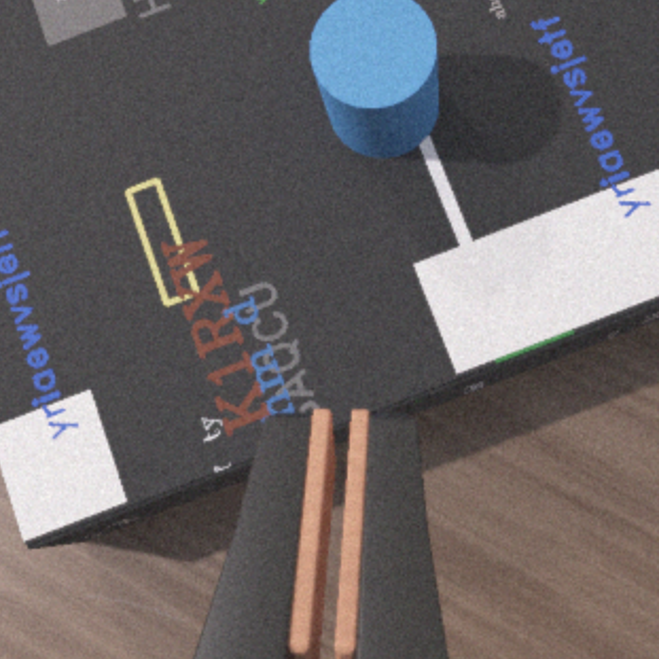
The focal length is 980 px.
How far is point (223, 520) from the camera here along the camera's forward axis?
250mm

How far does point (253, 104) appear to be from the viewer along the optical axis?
0.230 metres

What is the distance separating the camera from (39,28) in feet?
0.789

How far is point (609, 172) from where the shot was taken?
0.217 meters

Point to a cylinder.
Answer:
[378,70]

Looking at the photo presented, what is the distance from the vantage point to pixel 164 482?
218mm

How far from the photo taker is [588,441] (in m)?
0.241

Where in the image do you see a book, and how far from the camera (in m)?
(219,176), 0.229 m

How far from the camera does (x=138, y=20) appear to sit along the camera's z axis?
238mm
